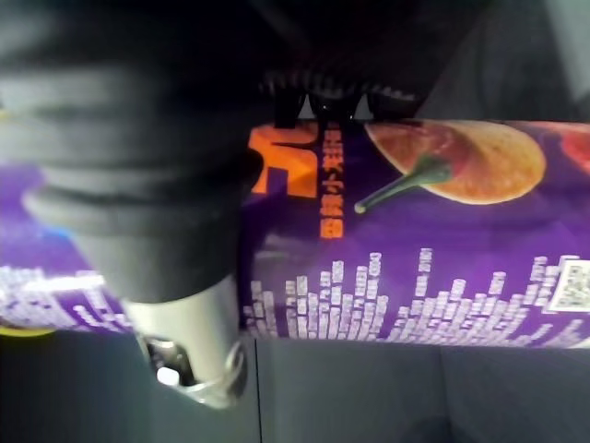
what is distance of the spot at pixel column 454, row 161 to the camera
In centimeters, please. 7.3 cm, roughly.
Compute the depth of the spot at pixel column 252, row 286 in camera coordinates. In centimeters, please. About 7.2 cm.
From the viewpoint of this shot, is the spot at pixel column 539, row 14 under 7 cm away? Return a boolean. False
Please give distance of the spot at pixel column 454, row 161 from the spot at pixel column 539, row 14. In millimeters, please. Estimated: 181 mm.
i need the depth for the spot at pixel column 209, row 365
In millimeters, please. Approximately 70 mm.
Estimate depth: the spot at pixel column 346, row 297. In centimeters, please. Estimated at 7.2 cm.
